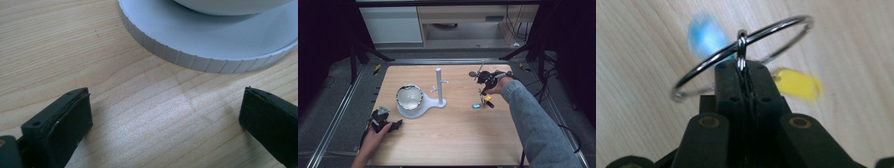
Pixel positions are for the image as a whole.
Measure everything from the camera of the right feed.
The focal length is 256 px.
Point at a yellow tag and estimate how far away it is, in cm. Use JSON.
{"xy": [797, 84], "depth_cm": 22.9}
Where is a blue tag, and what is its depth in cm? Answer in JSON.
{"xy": [706, 38], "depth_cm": 21.8}
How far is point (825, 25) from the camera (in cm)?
22.6
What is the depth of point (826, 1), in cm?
22.3
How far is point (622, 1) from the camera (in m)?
0.209
